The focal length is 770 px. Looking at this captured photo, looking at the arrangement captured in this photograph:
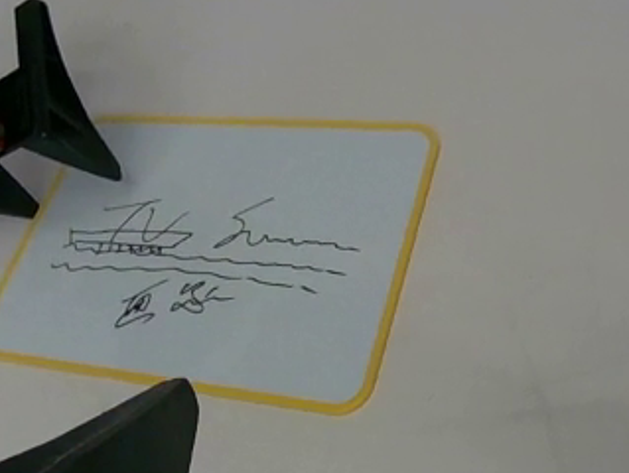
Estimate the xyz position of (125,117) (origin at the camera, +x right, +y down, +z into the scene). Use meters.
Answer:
(-0.147, -0.093, 0.645)

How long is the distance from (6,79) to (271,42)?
20.4 centimetres

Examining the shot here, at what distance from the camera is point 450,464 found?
15.59 inches

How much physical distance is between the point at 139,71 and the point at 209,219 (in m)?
0.187

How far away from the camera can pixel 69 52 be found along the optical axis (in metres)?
0.721

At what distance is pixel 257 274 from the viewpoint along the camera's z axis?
0.508 metres

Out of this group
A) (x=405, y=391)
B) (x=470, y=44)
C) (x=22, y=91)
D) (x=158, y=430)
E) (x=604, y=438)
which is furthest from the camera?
(x=470, y=44)

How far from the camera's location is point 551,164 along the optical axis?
48.1 cm

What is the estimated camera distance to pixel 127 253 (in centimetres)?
55.9

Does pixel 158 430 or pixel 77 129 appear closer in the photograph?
pixel 158 430

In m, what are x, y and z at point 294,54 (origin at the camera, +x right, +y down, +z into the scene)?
(-0.013, -0.140, 0.620)

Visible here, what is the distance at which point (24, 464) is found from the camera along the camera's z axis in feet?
0.346

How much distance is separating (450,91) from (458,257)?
0.455 feet

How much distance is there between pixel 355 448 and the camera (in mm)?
420

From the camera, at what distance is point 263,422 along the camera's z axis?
1.470 ft

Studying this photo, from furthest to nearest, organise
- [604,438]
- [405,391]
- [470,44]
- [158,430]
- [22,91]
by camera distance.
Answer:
[470,44]
[22,91]
[405,391]
[604,438]
[158,430]

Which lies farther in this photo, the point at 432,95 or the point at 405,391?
the point at 432,95

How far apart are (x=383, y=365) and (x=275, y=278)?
0.099 m

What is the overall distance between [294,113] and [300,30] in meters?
0.089

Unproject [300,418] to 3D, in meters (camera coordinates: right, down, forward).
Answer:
(-0.007, 0.105, 0.441)

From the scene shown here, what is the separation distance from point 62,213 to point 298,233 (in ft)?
0.650

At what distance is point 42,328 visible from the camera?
1.803 feet

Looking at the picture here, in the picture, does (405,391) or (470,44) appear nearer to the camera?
(405,391)
